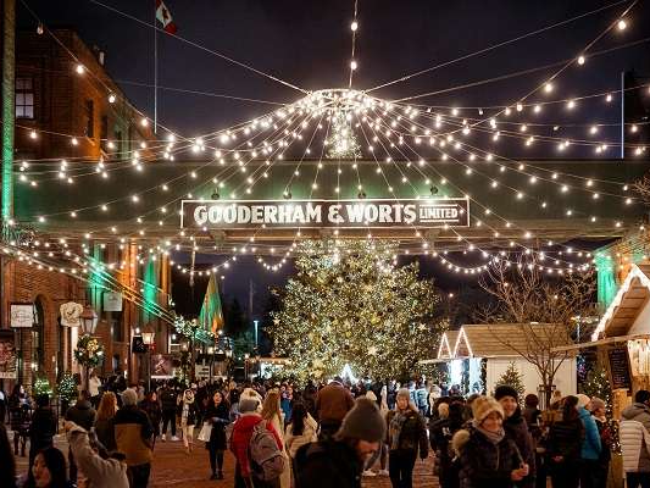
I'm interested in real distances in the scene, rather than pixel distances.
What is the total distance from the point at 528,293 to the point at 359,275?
657cm

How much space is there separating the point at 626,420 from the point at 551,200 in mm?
18778

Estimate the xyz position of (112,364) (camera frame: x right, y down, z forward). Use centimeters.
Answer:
(-922, 522, 4998)

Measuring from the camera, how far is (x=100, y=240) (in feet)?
108

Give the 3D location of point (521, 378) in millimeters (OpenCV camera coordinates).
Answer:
(6029, 4138, 35039)

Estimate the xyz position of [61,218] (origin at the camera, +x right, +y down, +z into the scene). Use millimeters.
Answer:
(-7404, -703, 32348)

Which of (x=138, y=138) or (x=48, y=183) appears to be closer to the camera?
(x=48, y=183)

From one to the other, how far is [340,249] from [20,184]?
13.6m

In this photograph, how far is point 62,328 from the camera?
4174cm

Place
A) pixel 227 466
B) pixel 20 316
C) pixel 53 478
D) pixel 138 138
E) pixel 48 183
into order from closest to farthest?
pixel 53 478
pixel 227 466
pixel 20 316
pixel 48 183
pixel 138 138

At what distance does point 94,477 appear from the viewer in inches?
312

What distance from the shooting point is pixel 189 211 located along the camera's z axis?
30409mm

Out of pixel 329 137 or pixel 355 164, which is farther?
pixel 329 137

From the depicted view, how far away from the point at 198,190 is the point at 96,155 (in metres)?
14.2

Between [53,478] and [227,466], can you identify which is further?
[227,466]

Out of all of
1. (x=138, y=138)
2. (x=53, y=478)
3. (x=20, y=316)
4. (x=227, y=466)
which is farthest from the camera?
(x=138, y=138)

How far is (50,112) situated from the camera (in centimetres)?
4263

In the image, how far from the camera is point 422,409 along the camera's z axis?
39158mm

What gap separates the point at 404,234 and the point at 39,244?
36.9 ft

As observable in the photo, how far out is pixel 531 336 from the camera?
34.8 meters

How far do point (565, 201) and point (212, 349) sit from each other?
40.5 meters

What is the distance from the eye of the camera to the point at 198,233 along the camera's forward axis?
105 ft

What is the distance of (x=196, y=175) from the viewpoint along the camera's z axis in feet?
104
